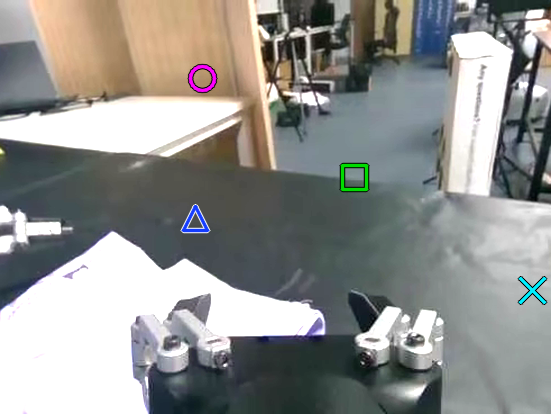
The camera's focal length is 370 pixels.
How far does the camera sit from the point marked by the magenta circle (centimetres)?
161.3 cm.
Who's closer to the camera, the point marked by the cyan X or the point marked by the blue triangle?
The point marked by the cyan X.
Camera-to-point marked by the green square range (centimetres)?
258.6 cm.
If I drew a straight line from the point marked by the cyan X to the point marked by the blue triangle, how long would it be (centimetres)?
39.5 cm.
